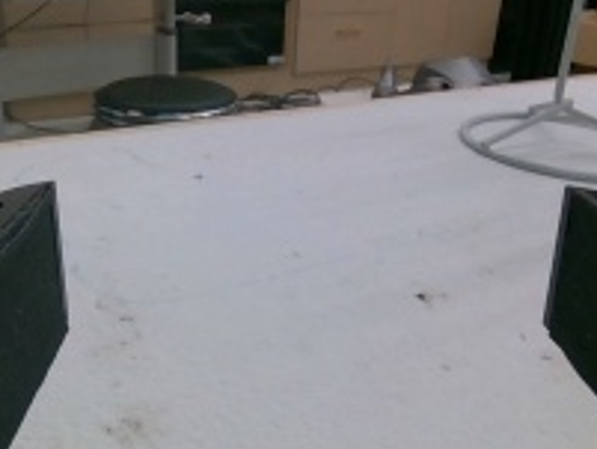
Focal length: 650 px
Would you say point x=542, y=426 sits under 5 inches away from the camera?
no
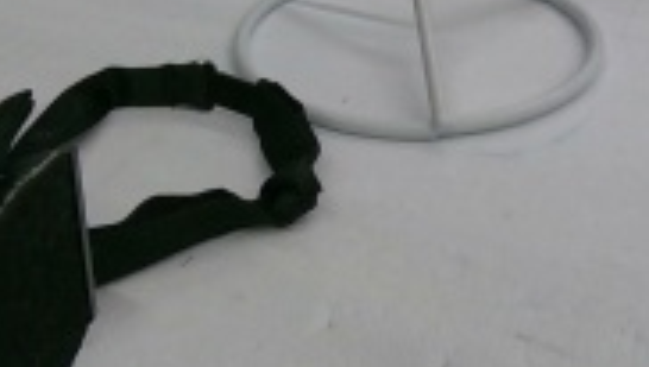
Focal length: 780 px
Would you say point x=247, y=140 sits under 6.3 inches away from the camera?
no
